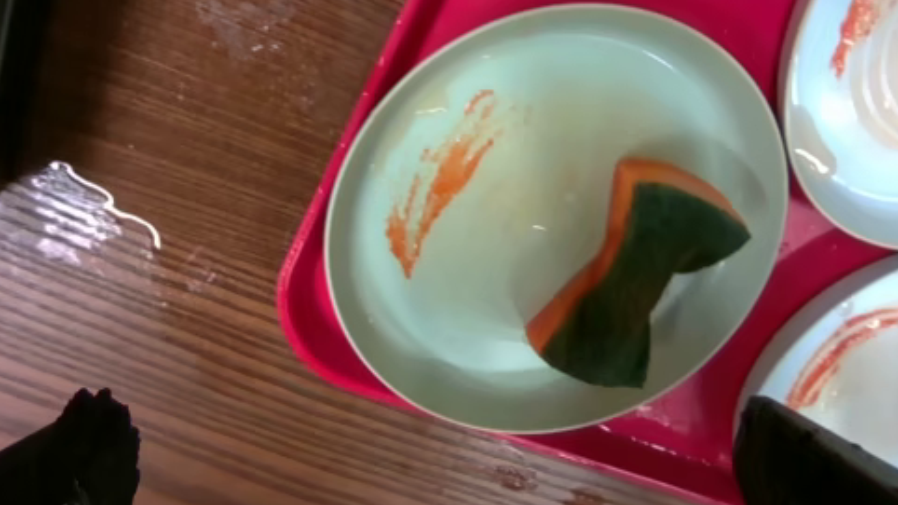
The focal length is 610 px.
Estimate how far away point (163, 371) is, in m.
0.267
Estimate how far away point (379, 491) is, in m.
0.310
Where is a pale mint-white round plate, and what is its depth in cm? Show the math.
Pixel: (576, 86)
Endpoints: (342, 325), (769, 112)
Size in pixels = sqrt((769 - 342)^2 + (325 - 112)^2) = 477 px
True size: about 18.5 cm
Depth = focal length * true size / size in pixels = 610 * 18.5 / 477 = 23.7 cm
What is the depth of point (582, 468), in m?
0.319
